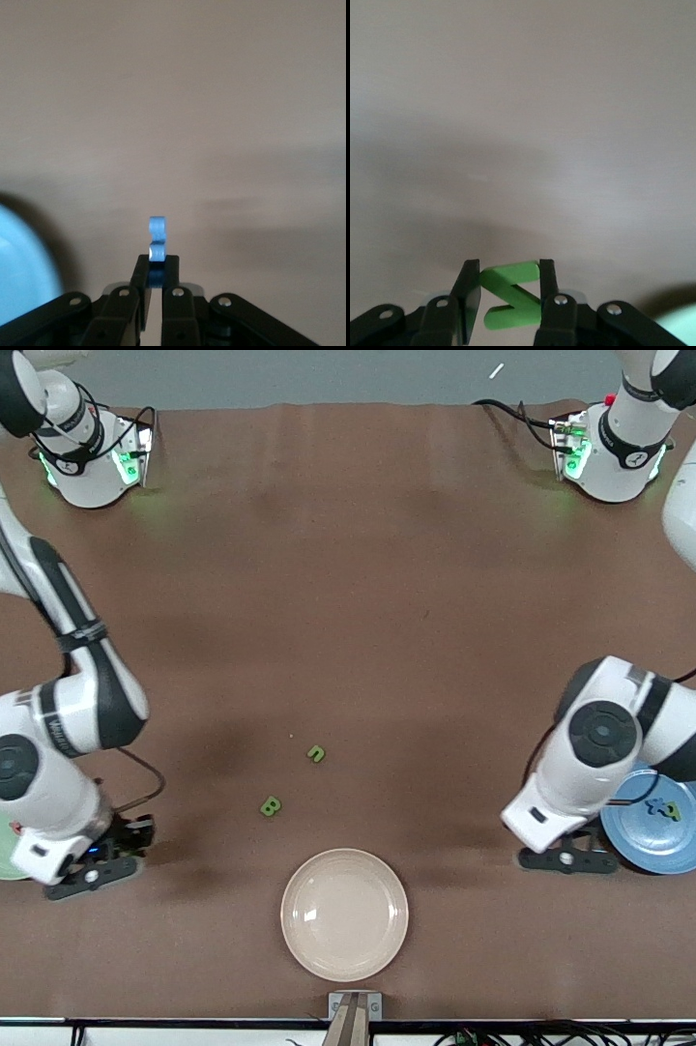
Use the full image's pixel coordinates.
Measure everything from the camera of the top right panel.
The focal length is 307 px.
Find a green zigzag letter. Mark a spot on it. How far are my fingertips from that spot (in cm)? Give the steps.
Where the fingertips would meet: at (508, 276), depth ≈ 16.4 cm
Green zigzag letter: at (515, 296), depth ≈ 15.2 cm
Ahead = object depth - fingertip depth = 15.2 - 16.4 = -1.2 cm
Right of the fingertips ≈ 0.4 cm
Down from the fingertips ≈ 0.6 cm
Straight-line distance = √(ahead² + right² + down²) = √((-1.2)² + 0.4² + 0.6²) = 1.4 cm
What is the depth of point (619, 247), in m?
0.222
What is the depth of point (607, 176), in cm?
22.4
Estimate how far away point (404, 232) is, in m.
0.218
